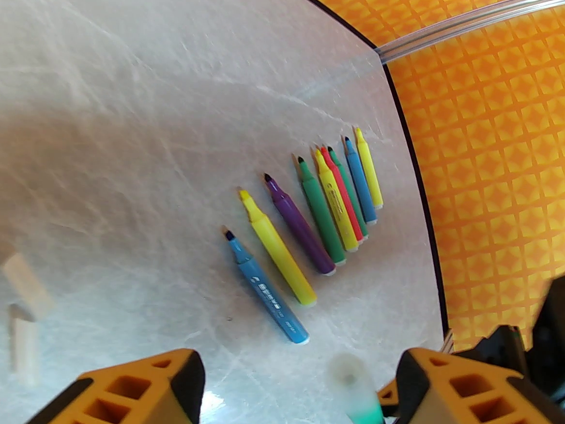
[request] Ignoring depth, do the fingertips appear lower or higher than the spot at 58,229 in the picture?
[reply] In the picture, the fingertips appear lower than the spot at 58,229.
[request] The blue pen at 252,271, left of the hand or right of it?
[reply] Horizontally, the blue pen at 252,271 is offset from the gripper to the left.
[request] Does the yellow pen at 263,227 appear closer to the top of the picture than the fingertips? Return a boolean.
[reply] True.
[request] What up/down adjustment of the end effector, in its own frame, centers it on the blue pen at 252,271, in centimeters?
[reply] In the end effector's frame, the vertical correction needed to align with the blue pen at 252,271 is 7.7 centimeters down.
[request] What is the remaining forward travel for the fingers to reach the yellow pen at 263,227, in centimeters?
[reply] Ignoring sideways offset, the yellow pen at 263,227 is ahead of the fingertips along the gripper's axis by 16.7 centimeters.
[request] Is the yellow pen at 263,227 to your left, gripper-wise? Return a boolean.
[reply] True
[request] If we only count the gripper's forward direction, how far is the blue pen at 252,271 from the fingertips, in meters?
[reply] In the pointing direction, the distance still to close between the jaws and the blue pen at 252,271 is 0.133 meters.
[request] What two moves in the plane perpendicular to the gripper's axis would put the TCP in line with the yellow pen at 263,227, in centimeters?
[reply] Aligning the claw with the yellow pen at 263,227 in the gripper's own frame takes 1.1 centimeters left and 5.8 centimeters down.
